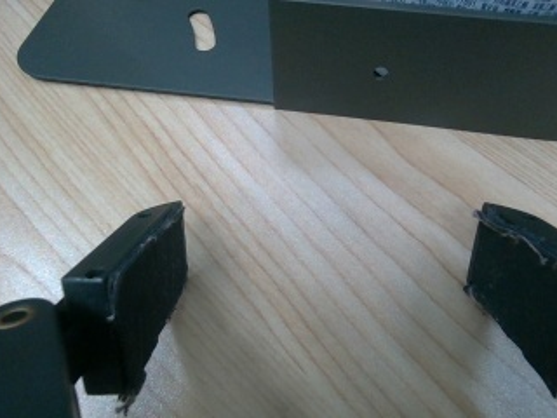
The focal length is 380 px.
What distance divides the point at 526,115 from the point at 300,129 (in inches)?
2.80

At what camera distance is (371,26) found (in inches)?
3.86

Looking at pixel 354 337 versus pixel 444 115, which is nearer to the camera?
pixel 354 337

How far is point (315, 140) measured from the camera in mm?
125

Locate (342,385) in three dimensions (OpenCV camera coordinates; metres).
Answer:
(0.015, 0.042, 0.090)

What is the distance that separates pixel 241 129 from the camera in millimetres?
128

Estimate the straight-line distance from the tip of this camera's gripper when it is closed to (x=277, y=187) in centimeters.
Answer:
1.9

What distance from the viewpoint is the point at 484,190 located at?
0.114m

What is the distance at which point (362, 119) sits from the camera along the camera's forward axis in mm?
128

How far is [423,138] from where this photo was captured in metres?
0.124

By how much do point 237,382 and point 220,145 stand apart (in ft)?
0.235

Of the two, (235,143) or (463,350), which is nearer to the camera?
(463,350)

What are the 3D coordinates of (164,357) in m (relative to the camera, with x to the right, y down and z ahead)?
(-0.028, 0.037, 0.095)

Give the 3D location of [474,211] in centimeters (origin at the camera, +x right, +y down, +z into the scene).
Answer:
(5.8, 0.1, 11.0)

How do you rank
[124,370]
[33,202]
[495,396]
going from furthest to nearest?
[33,202], [495,396], [124,370]

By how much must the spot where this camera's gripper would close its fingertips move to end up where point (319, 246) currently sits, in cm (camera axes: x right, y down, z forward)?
(-0.1, 0.4, -0.5)

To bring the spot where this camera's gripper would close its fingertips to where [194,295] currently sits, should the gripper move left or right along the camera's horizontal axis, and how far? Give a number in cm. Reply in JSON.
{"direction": "left", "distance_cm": 3.5}

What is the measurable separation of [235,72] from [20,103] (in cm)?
7.7

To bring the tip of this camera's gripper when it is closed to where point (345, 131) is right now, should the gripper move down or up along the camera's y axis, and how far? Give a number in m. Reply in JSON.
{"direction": "up", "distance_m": 0.032}

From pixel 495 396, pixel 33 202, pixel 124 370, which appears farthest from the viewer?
pixel 33 202

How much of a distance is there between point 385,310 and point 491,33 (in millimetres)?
76

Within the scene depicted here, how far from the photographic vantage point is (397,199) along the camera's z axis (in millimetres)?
113

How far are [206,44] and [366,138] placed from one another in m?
0.074

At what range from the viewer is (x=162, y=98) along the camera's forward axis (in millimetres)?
136

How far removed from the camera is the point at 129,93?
137 mm

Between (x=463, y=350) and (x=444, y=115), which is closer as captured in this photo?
(x=463, y=350)
